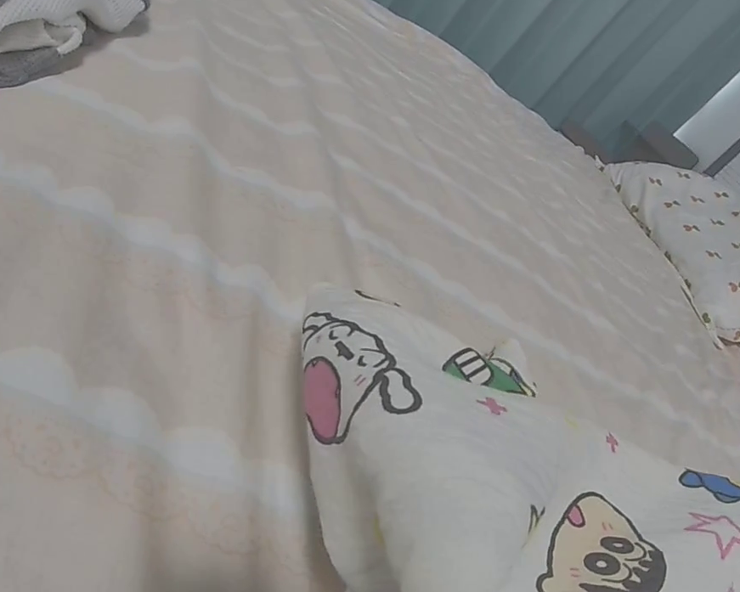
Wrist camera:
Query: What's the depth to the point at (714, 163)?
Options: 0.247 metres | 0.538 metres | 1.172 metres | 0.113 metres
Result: 1.172 metres
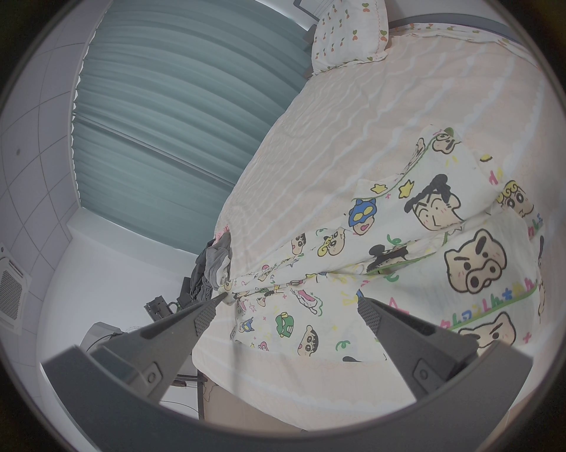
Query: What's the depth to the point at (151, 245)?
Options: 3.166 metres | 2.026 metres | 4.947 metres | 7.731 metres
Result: 2.026 metres
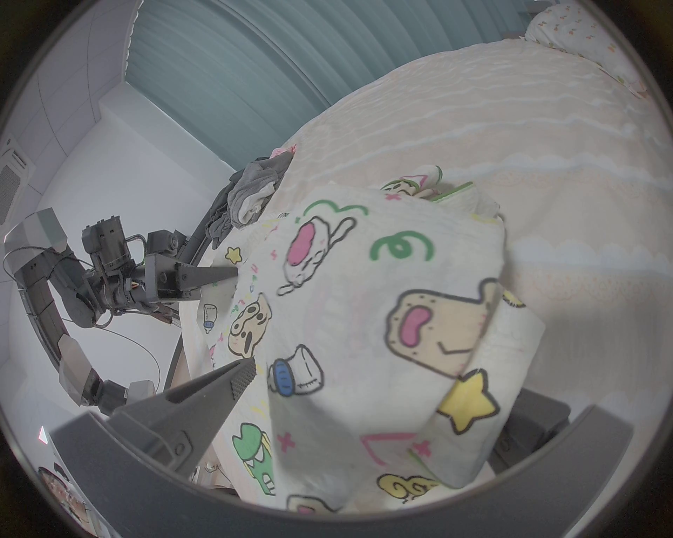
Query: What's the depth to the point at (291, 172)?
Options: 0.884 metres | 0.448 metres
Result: 0.448 metres
